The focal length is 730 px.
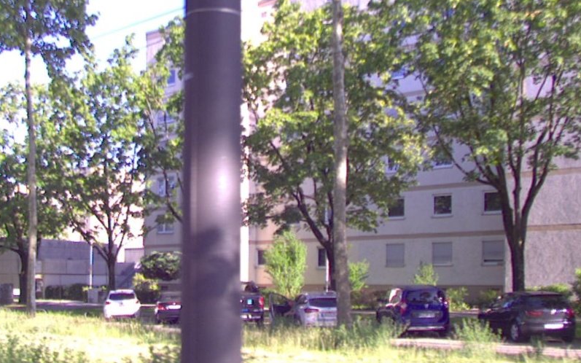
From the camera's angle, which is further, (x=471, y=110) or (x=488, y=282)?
(x=488, y=282)

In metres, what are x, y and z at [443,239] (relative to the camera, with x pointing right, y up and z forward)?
(8.63, -3.29, 42.78)

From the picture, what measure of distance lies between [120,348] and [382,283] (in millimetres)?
30272

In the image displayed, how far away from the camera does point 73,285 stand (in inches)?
2528

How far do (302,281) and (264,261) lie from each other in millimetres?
4111

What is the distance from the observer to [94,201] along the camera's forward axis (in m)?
45.4

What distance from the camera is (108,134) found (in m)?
41.1

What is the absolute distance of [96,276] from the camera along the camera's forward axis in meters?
66.5

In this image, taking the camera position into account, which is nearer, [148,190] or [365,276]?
[365,276]

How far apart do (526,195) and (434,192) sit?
5978 millimetres

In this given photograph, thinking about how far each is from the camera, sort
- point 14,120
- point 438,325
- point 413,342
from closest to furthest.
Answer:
point 413,342 < point 438,325 < point 14,120

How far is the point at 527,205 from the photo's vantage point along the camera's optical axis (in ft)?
127

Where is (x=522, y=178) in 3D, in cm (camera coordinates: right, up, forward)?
(1168, 3, 3906)

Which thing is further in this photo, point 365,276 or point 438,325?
point 365,276

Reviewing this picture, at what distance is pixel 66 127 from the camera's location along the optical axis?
45.3 m

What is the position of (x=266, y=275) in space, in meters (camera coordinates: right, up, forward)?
(-1.67, -6.17, 49.01)

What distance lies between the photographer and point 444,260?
42.6 meters

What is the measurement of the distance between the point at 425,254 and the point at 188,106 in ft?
133

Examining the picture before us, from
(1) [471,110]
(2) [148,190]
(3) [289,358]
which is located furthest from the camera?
(2) [148,190]

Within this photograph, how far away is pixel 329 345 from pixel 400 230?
3035 cm

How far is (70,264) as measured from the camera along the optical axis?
63923 mm

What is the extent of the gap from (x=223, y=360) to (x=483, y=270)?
99.9 ft

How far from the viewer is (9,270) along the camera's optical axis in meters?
64.1
